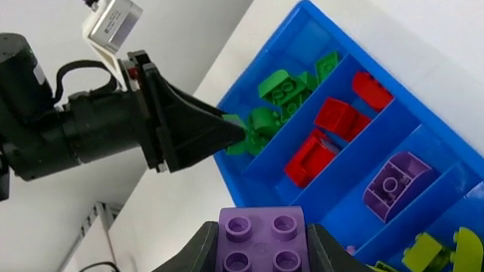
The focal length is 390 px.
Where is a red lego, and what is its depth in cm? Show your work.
Position in the image: (340, 119)
Endpoints: (335, 134), (350, 105)
Apparent size = sqrt((350 - 335)^2 + (134 - 105)^2) = 33 px
Real size ≈ 3.2 cm
Distance from the camera = focal length * real size / apparent size = 390 * 3.2 / 33 = 37.8 cm
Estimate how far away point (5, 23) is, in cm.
58.6
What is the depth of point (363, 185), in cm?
40.3
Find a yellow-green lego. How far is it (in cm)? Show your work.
Position in the image: (426, 258)
Endpoints: (412, 246), (440, 270)
Apparent size = sqrt((440 - 412)^2 + (270 - 246)^2) = 37 px
Real size ≈ 2.9 cm
Distance from the camera = focal length * real size / apparent size = 390 * 2.9 / 37 = 30.6 cm
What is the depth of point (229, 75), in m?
0.64
